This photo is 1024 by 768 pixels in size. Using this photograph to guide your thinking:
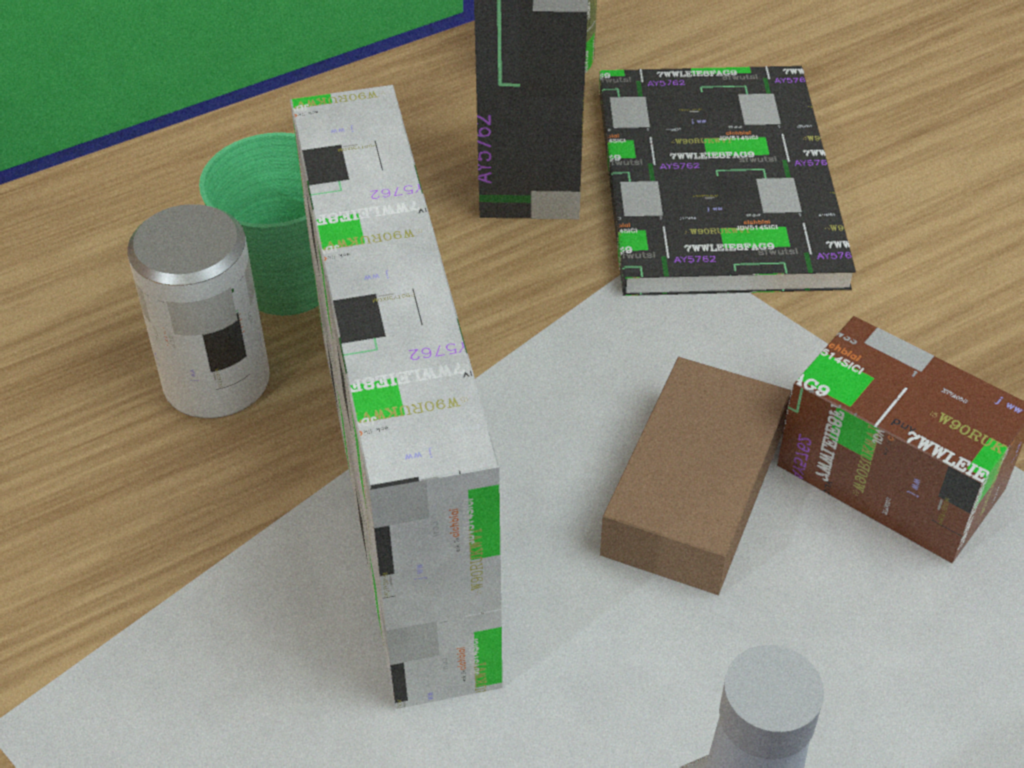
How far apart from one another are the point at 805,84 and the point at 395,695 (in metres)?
0.58

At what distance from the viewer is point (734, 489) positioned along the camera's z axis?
33.20 inches

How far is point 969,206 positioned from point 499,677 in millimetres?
500

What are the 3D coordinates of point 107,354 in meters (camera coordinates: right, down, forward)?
(-0.257, -0.019, 0.966)

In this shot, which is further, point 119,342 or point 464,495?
point 119,342

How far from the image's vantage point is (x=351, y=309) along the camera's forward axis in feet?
2.39

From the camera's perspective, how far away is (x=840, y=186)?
107.1cm

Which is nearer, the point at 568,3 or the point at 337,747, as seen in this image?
the point at 337,747

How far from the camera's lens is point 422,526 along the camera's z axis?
68.4 cm

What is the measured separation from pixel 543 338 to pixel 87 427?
288 millimetres

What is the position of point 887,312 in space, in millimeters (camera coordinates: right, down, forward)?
(244, -46, 988)

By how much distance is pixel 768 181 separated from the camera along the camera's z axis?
41.28 inches

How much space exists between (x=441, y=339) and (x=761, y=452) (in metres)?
0.23

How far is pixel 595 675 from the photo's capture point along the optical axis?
809 millimetres

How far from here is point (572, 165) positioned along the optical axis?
39.85 inches

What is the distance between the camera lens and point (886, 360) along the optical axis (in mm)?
858

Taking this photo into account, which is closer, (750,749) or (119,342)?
(750,749)
